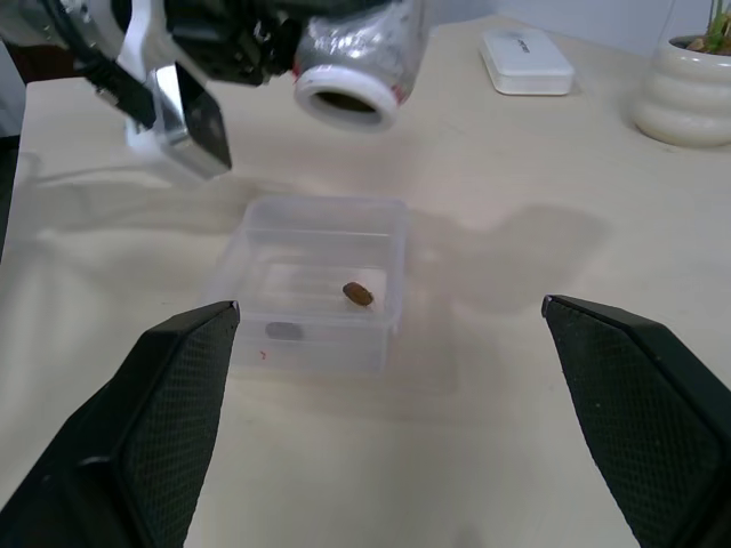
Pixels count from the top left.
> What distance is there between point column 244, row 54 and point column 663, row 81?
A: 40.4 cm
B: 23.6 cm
A
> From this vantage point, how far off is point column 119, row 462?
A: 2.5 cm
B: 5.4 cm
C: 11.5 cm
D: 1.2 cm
B
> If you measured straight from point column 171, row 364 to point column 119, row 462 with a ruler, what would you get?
1.7 cm
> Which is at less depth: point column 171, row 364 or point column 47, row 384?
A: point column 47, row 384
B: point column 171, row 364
B
